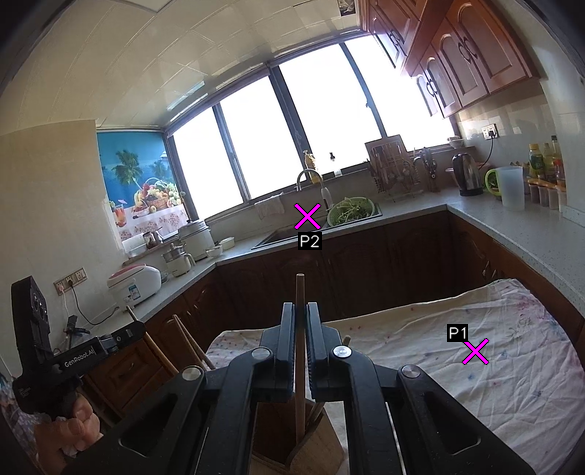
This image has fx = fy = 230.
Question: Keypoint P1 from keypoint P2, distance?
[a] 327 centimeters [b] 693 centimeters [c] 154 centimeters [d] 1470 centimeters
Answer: c

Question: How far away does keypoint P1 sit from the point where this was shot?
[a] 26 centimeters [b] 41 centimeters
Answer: a

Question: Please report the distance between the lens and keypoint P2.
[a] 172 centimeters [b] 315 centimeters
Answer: a

